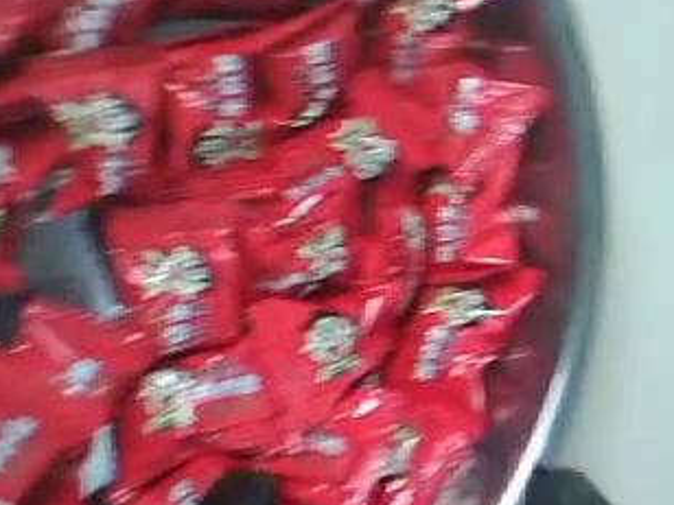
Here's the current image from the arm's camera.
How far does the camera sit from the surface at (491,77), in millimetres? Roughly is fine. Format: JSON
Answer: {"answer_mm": 261}
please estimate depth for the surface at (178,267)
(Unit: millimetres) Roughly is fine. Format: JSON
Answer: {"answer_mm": 241}
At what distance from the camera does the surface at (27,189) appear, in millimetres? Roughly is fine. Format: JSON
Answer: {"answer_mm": 231}
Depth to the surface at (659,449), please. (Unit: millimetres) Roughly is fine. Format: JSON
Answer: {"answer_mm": 319}
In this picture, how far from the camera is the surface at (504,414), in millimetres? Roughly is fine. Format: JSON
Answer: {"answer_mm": 268}
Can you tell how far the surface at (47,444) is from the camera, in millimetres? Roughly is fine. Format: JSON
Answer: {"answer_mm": 223}
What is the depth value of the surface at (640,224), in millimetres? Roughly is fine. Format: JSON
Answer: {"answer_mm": 311}
